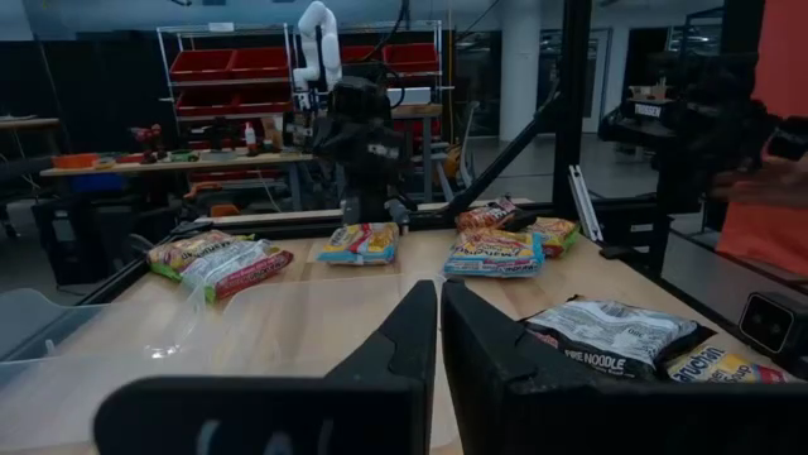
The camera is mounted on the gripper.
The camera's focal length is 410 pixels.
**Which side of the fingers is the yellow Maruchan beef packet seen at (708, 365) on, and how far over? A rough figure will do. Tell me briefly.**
Something like 24cm to the right.

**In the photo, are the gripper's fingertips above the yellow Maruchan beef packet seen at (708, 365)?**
Yes.

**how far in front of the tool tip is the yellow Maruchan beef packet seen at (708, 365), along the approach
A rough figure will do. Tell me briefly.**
Roughly 18cm ahead of the tips.

